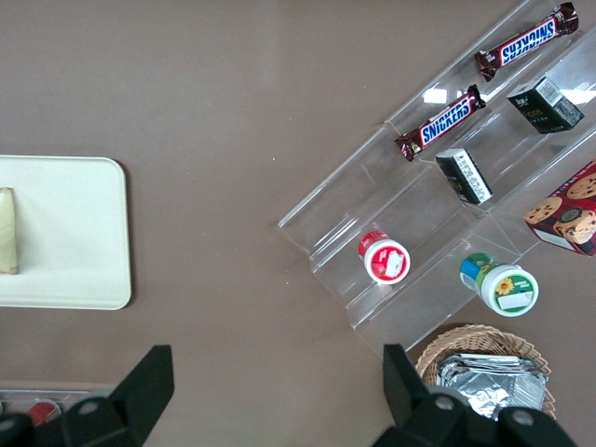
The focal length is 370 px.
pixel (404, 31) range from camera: 54.9 centimeters
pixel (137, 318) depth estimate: 63.6 centimeters
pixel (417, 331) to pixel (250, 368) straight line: 30.0 centimeters
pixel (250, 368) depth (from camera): 64.5 centimeters
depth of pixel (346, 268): 59.8 centimeters
